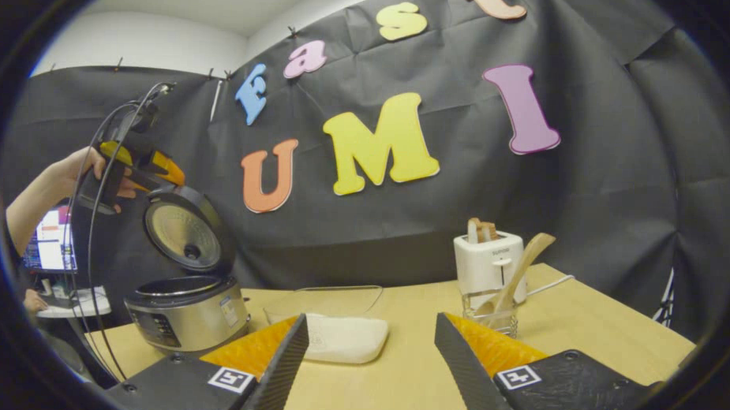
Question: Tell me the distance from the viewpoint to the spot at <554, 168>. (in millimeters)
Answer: Roughly 594 mm

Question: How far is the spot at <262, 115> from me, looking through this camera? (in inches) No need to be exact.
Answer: Roughly 43 in

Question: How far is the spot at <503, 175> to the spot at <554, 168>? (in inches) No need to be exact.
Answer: Roughly 6 in

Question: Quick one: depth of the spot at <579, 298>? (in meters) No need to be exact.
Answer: Roughly 0.36 m

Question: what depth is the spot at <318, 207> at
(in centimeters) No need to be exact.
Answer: Roughly 91 cm

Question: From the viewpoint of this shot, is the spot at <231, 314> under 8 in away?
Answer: No

